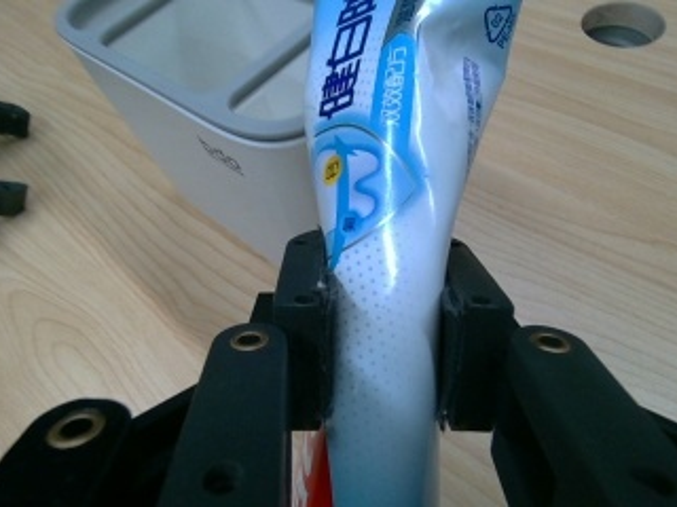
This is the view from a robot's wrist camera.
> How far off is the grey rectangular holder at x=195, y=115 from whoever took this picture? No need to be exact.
About 6 in.
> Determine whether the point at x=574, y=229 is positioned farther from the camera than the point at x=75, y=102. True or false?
False.
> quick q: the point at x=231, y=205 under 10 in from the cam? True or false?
True.
